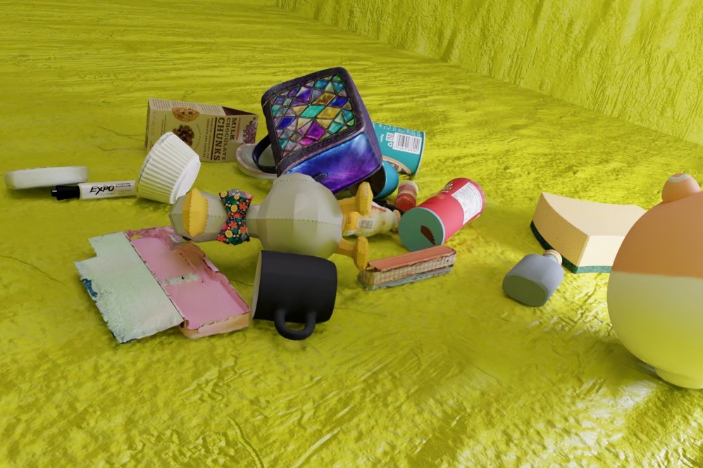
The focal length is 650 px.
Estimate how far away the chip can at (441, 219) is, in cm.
114.3
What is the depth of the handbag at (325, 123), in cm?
115.9
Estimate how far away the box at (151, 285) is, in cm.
79.9
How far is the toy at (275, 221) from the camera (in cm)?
89.1
